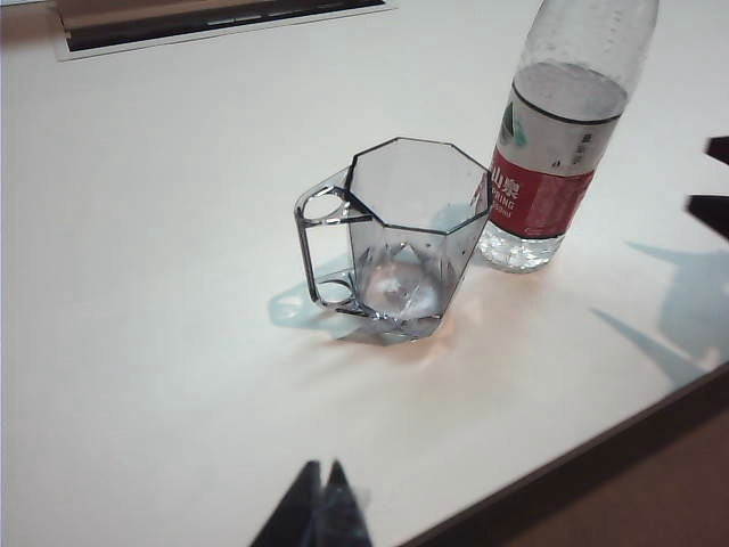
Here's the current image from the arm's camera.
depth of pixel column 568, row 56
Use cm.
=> 27.4 centimetres
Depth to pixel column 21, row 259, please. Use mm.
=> 360 millimetres
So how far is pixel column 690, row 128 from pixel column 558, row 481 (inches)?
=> 16.2 inches
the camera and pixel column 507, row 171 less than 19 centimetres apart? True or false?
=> false
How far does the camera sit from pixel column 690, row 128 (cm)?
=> 52.0 centimetres
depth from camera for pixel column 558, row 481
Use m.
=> 0.287 metres
